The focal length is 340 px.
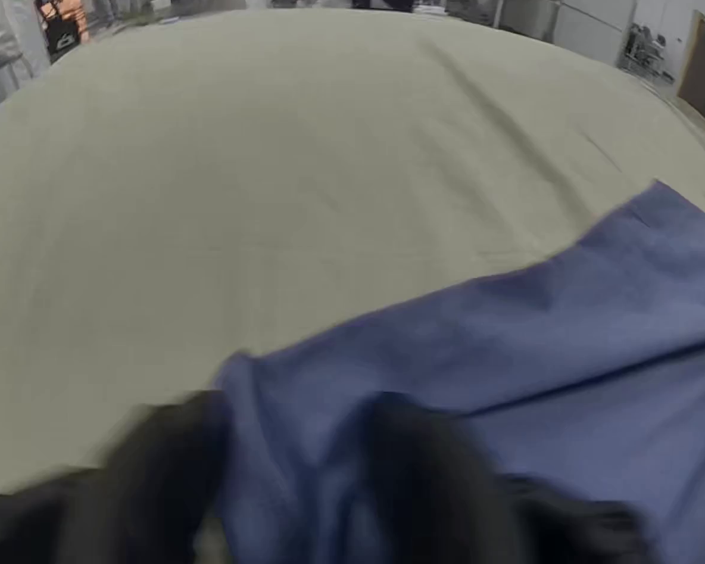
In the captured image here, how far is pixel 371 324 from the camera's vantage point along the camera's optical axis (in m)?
0.130

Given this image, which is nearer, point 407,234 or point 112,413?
point 112,413

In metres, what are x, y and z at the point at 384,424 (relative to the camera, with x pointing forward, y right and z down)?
(0.088, 0.010, 0.039)

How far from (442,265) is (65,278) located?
0.604 ft

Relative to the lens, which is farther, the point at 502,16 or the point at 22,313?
the point at 502,16

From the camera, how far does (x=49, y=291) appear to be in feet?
0.395

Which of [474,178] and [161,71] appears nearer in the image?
[474,178]

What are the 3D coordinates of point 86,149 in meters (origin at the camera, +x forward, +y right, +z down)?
(0.197, -0.209, -0.104)

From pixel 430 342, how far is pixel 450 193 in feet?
0.371

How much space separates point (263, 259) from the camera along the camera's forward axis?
14.6 cm

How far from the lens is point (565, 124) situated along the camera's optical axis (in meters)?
0.283

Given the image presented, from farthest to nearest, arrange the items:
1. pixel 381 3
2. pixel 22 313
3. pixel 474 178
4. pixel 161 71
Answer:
pixel 381 3, pixel 161 71, pixel 474 178, pixel 22 313

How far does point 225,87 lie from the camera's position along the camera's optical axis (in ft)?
0.871

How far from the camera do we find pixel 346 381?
9.3 cm

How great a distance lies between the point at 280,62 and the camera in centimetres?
31.5

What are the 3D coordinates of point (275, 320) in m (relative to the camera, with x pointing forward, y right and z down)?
(0.129, -0.029, 0.015)

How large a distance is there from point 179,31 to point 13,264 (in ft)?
1.925

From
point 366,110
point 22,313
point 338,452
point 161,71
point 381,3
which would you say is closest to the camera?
point 338,452

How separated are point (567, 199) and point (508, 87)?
21.3 centimetres

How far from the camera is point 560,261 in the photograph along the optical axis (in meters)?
0.160

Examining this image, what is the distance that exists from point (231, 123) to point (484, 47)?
1.627 feet

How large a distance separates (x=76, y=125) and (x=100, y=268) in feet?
0.718

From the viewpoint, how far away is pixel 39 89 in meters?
0.317
